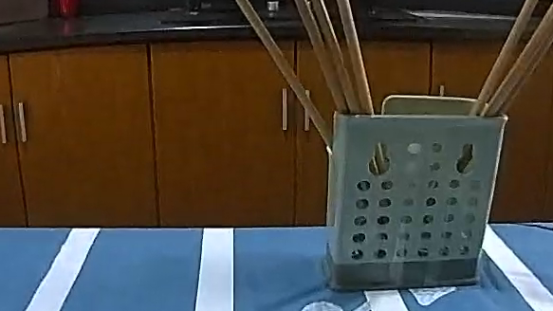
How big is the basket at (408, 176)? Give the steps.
Actual size ≈ 15.7 cm
Edges: (412, 288), (418, 96)
Apparent size = √((418 - 412)² + (288 - 96)²) = 192 px
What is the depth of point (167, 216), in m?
1.65
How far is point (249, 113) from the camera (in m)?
1.56
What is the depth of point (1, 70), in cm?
147.5
